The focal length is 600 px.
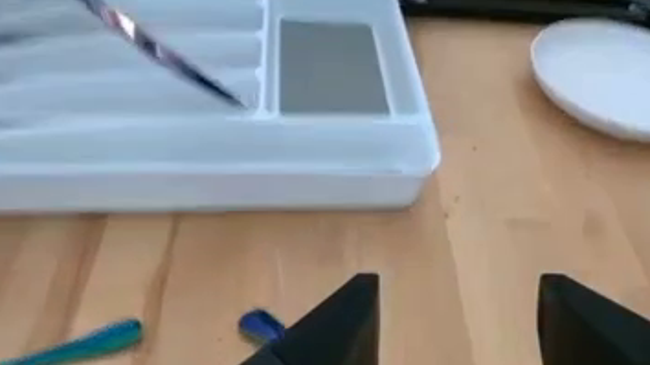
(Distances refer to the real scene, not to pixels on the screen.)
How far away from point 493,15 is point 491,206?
11.91 inches

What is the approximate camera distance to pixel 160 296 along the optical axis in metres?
0.376

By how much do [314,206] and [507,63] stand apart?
291mm

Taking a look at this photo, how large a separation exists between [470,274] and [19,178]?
0.958 ft

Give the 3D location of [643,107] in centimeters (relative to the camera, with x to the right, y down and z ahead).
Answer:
(30.1, -7.1, 52.7)

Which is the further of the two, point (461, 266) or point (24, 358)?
point (461, 266)

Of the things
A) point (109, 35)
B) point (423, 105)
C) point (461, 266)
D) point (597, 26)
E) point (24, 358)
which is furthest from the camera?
point (597, 26)

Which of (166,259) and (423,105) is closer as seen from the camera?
(166,259)

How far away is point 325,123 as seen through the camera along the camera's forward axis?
0.430 metres

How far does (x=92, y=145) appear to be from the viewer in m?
0.429

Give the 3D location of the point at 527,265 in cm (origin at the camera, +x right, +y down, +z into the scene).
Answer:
(14.1, 5.8, 39.7)

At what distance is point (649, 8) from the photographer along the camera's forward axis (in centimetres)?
64.9

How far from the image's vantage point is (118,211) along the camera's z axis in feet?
1.398

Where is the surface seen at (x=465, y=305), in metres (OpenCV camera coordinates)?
(0.091, 0.079, 0.372)

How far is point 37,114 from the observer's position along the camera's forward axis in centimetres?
47.8

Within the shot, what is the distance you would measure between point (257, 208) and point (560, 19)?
1.422ft

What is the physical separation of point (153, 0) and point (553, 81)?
38.1 centimetres

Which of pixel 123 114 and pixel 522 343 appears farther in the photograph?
pixel 123 114

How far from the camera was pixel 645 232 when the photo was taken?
42.2 cm

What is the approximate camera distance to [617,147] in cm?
49.5

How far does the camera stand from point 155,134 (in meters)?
0.428

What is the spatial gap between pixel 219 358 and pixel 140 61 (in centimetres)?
28.4

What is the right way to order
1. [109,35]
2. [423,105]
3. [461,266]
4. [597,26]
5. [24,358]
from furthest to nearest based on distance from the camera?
[597,26] → [109,35] → [423,105] → [461,266] → [24,358]
